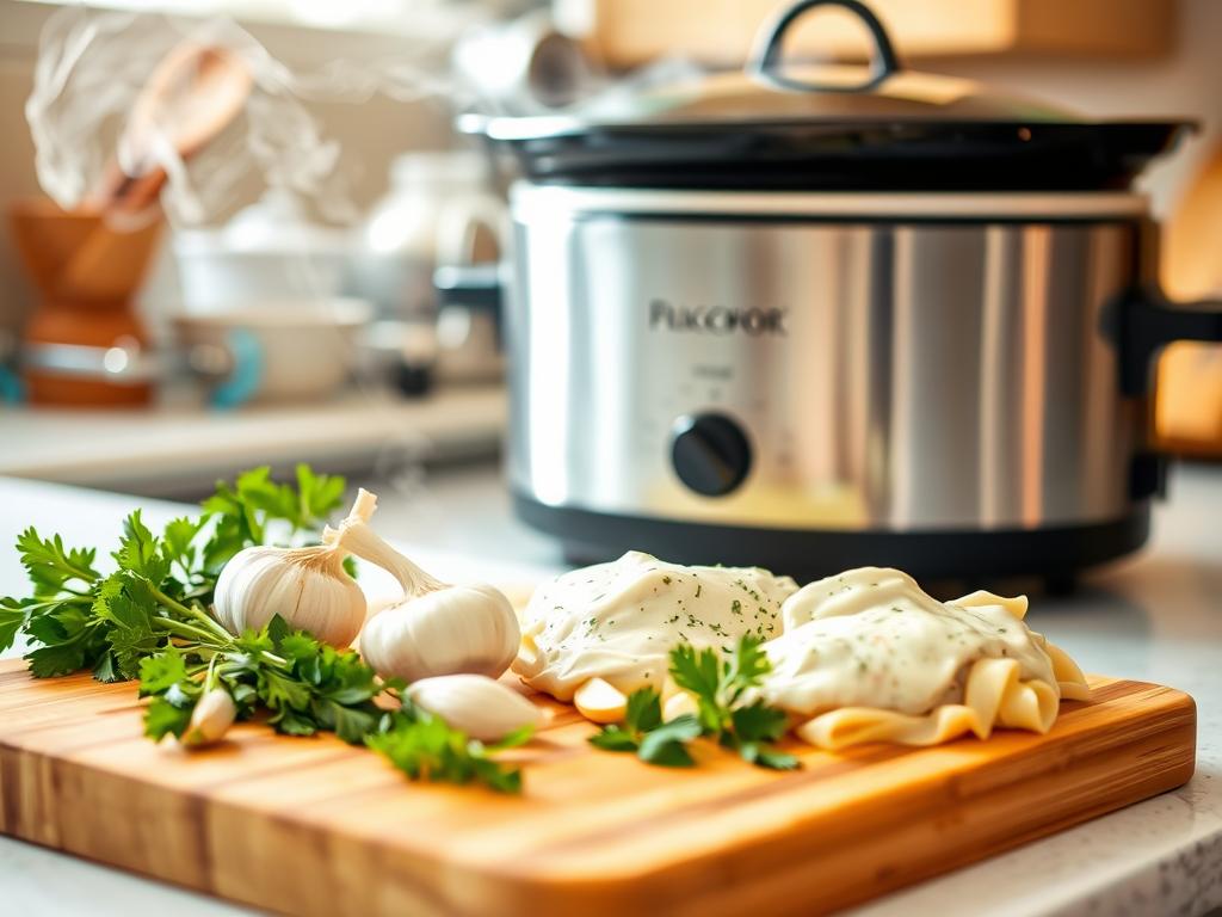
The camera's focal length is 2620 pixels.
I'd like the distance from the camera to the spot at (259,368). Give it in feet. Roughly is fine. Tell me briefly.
From the viewpoint of this photo, the spot at (259,368) is 7 feet away.
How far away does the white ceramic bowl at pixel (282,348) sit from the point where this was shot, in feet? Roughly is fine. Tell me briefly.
The white ceramic bowl at pixel (282,348) has a depth from the camera of 7 feet.
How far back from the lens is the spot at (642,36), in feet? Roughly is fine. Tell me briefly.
Along the camera's viewing axis, the spot at (642,36) is 7 feet out.
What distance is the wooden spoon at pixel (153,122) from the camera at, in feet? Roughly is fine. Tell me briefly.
Measured from the camera, the wooden spoon at pixel (153,122) is 7 feet away.
